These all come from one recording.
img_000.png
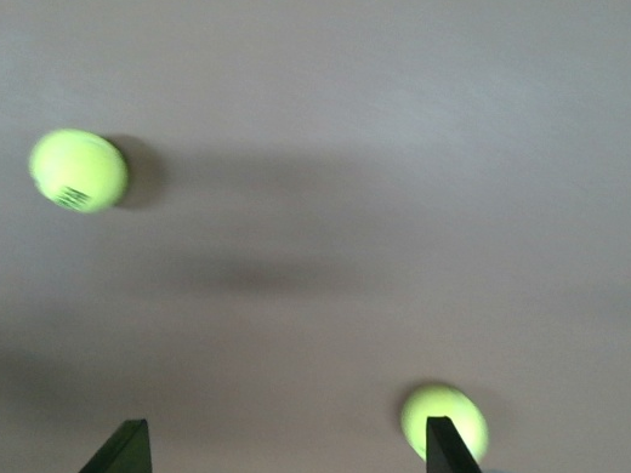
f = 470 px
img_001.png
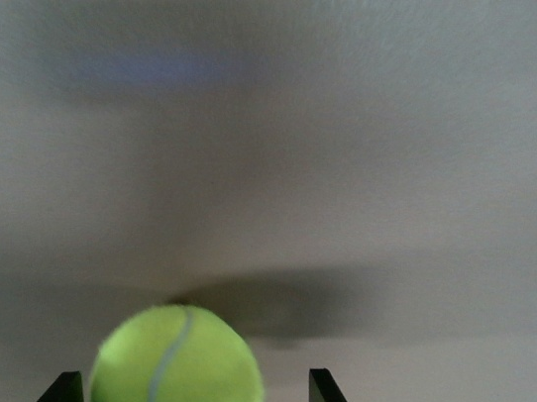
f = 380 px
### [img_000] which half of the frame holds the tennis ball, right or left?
Left.

